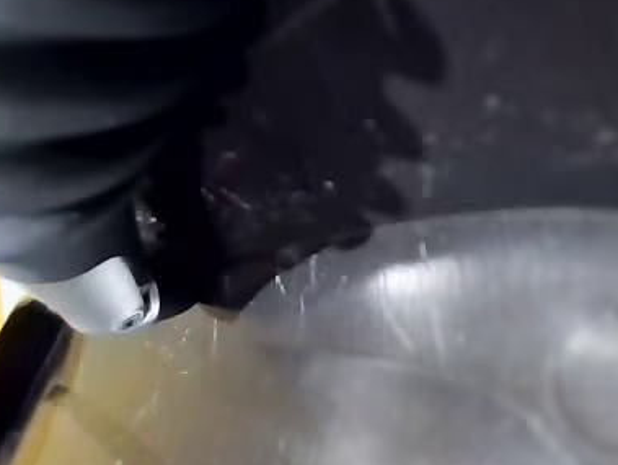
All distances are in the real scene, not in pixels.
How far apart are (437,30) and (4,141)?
3.16 inches

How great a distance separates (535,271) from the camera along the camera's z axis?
0.11 m

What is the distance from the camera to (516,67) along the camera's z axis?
0.325 ft

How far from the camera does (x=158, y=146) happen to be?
0.357 feet

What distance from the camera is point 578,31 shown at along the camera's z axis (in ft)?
0.30

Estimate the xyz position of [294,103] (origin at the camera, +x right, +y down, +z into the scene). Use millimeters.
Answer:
(-3, -28, 116)

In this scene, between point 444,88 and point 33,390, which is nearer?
point 444,88

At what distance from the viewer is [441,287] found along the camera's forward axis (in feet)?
0.40

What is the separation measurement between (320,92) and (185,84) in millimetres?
29

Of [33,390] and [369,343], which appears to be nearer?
[369,343]

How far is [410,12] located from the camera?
0.333 feet

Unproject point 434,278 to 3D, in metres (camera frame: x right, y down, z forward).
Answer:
(0.030, 0.011, 0.122)

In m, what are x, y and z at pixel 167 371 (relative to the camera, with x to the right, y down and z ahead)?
(-0.044, 0.043, 0.155)

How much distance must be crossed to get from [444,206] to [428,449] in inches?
2.21

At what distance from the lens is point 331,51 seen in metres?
0.11

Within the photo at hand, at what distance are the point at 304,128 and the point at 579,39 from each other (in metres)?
0.06

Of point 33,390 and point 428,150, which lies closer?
point 428,150

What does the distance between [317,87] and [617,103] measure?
0.185 feet

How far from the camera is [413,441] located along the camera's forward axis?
0.390 feet

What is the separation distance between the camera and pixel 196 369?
0.15 meters

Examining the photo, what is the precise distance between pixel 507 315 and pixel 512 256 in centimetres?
1.3
